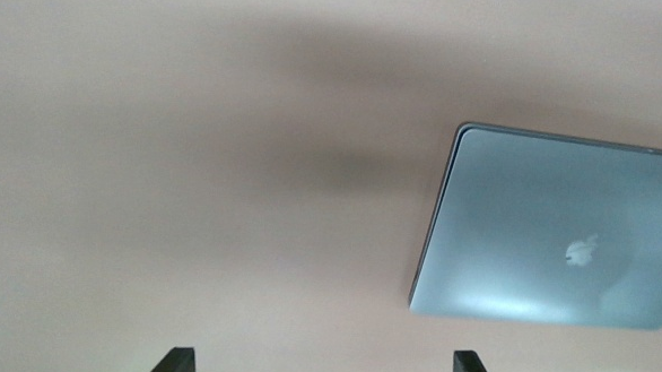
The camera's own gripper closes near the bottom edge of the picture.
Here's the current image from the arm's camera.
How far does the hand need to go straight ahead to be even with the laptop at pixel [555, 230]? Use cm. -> 27 cm
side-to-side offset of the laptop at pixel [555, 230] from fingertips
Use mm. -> 208 mm to the right
